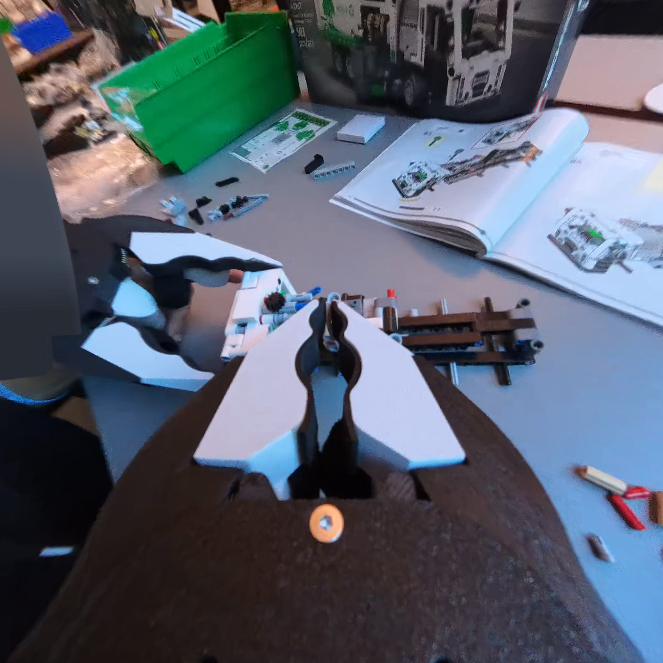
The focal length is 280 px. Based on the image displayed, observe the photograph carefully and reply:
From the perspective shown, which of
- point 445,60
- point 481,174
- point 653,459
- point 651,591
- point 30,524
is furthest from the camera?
point 445,60

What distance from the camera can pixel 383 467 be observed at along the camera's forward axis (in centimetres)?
6.8

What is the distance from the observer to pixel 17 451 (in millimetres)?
213

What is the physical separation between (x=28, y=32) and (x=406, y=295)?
2.98 m

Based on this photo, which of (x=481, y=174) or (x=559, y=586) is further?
(x=481, y=174)

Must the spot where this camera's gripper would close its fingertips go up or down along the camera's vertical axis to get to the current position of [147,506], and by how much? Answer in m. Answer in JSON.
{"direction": "down", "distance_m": 0.050}

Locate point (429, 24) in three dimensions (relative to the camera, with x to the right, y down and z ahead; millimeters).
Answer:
(105, -329, 298)

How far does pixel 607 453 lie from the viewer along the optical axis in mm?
158

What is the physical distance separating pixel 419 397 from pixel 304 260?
0.24 meters

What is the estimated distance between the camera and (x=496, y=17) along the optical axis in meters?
0.26

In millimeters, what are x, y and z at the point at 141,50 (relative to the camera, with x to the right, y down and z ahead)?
(-695, -1027, 1017)

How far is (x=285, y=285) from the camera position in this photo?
0.682 ft

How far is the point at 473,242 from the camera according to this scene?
0.24 metres

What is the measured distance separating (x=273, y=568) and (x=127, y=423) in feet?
0.88

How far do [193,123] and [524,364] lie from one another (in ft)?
1.77

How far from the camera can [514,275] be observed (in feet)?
0.75

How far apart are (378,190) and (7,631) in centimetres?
43.0

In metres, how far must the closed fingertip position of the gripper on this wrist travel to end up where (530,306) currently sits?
0.16

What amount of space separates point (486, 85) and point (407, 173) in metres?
0.12

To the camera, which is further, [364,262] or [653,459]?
[364,262]

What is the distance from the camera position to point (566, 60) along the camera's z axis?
287mm

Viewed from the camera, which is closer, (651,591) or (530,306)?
(651,591)

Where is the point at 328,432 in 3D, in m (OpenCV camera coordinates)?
(-0.002, 0.073, 0.201)

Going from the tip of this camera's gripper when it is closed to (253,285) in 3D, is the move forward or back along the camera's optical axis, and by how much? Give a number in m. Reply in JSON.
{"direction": "forward", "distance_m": 0.048}

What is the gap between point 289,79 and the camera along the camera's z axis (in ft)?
1.58

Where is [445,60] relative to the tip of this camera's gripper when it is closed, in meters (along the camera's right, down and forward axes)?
(0.129, -0.288, 0.159)

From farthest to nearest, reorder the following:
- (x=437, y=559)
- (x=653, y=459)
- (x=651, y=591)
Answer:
(x=653, y=459) > (x=651, y=591) > (x=437, y=559)
